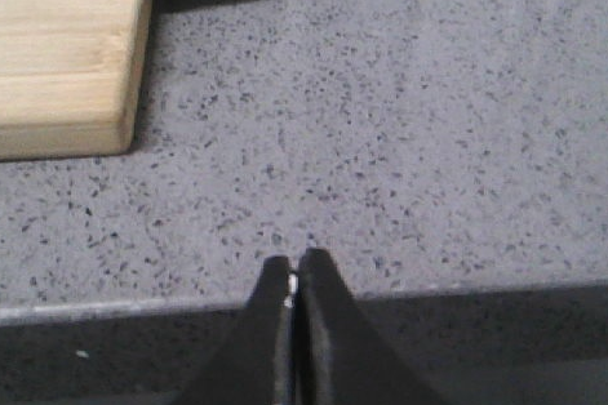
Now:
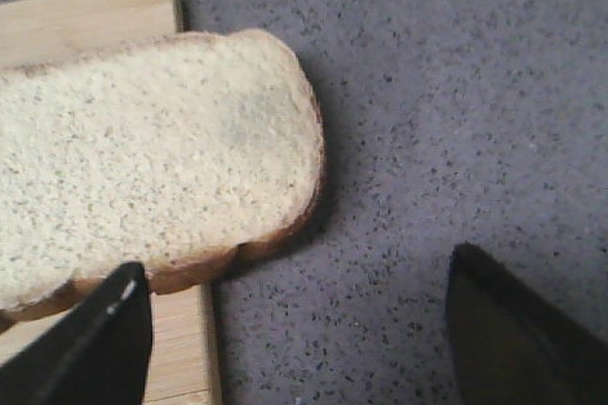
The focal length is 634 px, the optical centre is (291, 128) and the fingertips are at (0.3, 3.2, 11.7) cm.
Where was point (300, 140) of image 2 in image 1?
out of view
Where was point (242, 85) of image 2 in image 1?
out of view
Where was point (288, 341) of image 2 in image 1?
[220, 49]
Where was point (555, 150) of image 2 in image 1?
out of view
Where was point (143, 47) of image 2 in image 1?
out of view
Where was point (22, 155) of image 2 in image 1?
out of view
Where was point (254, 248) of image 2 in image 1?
out of view
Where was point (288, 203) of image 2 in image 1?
out of view
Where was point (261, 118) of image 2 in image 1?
out of view
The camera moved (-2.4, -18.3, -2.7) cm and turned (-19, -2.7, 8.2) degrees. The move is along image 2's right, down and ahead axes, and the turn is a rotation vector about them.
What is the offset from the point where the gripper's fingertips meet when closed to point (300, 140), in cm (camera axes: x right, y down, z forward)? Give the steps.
Match in image 1: out of view, so can't triangulate
Depth by eye ≈ 24.7 cm
Right of the camera = (x − centre x) × depth ÷ focal length = (300 − 291) × 24.7 ÷ 634 = 0.4 cm
Down from the camera = (y − centre y) × depth ÷ focal length = (140 − 128) × 24.7 ÷ 634 = 0.5 cm
From the fingertips = (right, down, depth) − fingertips = (0.4, 0.5, 24.7) − (0.3, 3.2, 11.7) = (0.1, -2.7, 13.0) cm
If I closed now, would that point be between the fingertips? no
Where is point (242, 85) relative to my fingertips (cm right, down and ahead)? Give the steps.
Match in image 1: out of view, so can't triangulate
Depth by eye ≈ 26.2 cm
Right of the camera = (x − centre x) × depth ÷ focal length = (242 − 291) × 26.2 ÷ 634 = -2.0 cm
Down from the camera = (y − centre y) × depth ÷ focal length = (85 − 128) × 26.2 ÷ 634 = -1.8 cm
From the fingertips = (right, down, depth) − fingertips = (-2.0, -1.8, 26.2) − (0.3, 3.2, 11.7) = (-2.3, -5.0, 14.5) cm
If I closed now, would that point be between the fingertips? no
